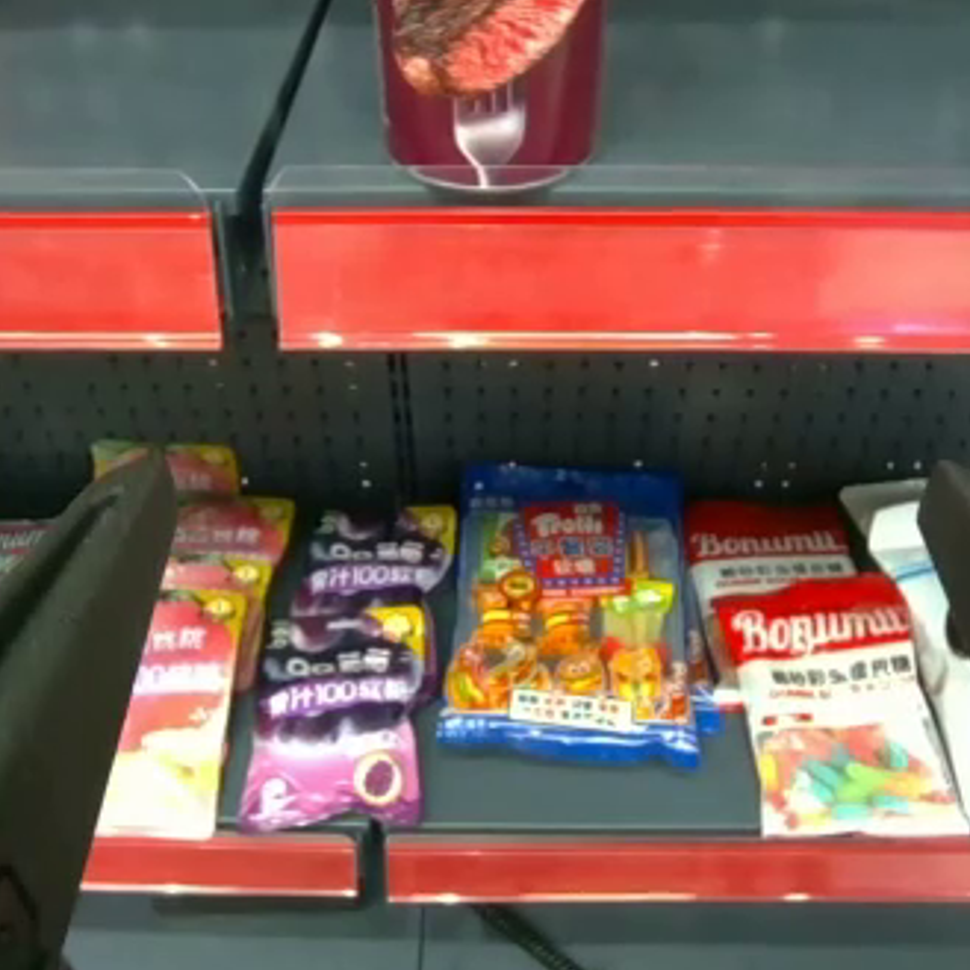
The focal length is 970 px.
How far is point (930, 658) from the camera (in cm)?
64.0
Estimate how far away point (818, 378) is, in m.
0.73
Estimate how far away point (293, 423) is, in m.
0.76
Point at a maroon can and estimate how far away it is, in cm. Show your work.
Position in the image: (487, 48)
Endpoints: (384, 89), (597, 89)
Size in the image = 597 - 384 = 213 px
Actual size: about 6.1 cm
Depth = focal length * actual size / size in the image = 970 * 6.1 / 213 = 27.8 cm
